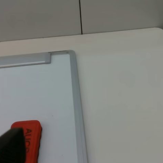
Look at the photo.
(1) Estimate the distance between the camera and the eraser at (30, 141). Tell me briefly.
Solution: The camera is 389 mm from the eraser at (30, 141).
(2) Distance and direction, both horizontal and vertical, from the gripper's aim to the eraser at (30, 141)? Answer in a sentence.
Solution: The move is 117 mm to the left and 175 mm down.
